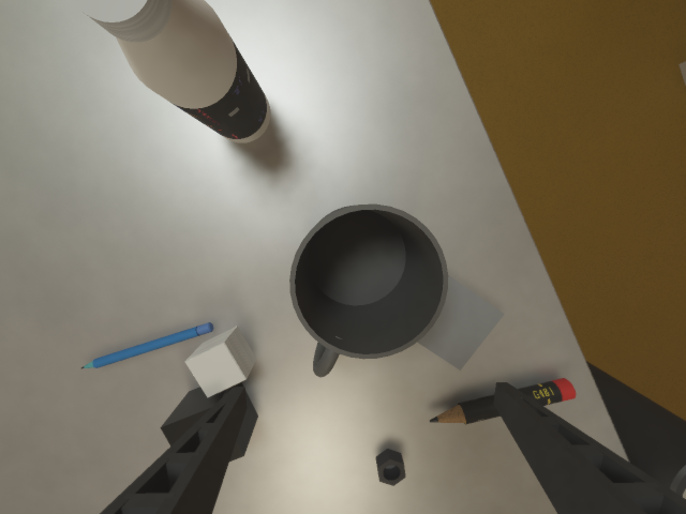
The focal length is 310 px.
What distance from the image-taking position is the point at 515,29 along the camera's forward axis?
3.418 ft

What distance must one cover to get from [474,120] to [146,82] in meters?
0.23

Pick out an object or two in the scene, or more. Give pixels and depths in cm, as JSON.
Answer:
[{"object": "block", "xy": [222, 362], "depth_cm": 24.9}, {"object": "tile", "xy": [461, 326], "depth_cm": 28.3}, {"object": "mug", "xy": [367, 283], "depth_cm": 27.5}, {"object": "marker", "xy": [488, 410], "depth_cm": 28.3}, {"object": "pen", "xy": [150, 346], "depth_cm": 27.3}, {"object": "bottle", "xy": [187, 61], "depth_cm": 13.6}]

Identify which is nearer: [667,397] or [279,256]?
[279,256]

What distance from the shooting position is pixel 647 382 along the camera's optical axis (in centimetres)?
126.6

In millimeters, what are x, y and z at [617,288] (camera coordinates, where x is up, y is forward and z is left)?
(-122, 1198, -1059)

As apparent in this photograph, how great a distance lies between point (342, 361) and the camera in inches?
11.43

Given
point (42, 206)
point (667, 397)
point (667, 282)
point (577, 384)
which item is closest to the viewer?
point (42, 206)

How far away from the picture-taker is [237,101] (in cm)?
18.3

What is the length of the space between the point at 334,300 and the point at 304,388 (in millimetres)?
91

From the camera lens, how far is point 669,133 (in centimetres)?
111.2

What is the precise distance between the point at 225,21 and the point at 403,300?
25.7cm

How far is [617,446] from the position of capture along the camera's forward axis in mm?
314

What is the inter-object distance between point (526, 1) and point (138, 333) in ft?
4.67

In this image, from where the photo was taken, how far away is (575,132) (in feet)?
3.61

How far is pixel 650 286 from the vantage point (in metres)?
1.20

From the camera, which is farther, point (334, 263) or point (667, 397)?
point (667, 397)

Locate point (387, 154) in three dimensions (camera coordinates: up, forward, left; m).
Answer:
(0.086, 0.262, -0.037)
